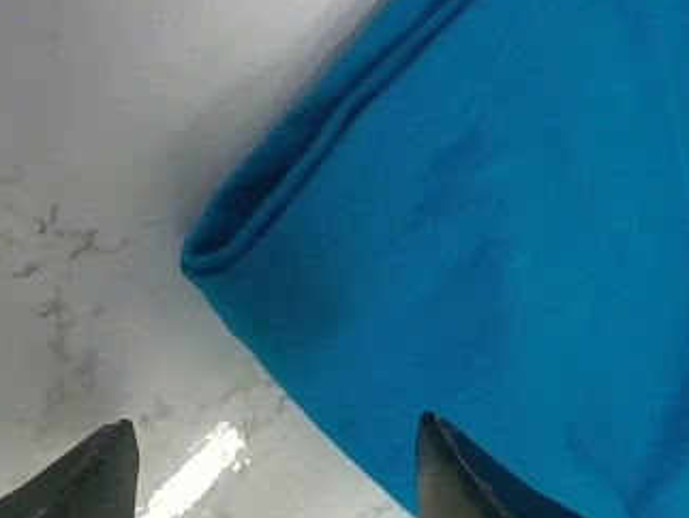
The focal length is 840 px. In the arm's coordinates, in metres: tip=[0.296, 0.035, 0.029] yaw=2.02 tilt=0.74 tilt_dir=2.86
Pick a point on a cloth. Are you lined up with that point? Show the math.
Cloth: pixel (608, 206)
Spot straight below the gripper: (213, 399)
Error right in the picture ≈ 0.108 m
Error up in the picture ≈ 0.028 m
Picture right, in the arm's axes = (cos(yaw), sin(yaw)) = (cos(2.02), sin(2.02)) = (-0.434, 0.901)
Picture up, in the arm's axes = (-sin(yaw), cos(yaw)) = (-0.901, -0.434)
Move = error right * picture right + error up * picture up = 0.108 * (-0.434, 0.901) + 0.028 * (-0.901, -0.434) = (-0.072, 0.085) m
Goal = tip + move = (0.296, 0.035) + (-0.072, 0.085) = (0.224, 0.120) m
Length of the move = sqrt((-0.072)^2 + 0.085^2) = 0.111 m
Lined up (within 0.02 m)? 0.111 >= 0.02, so no
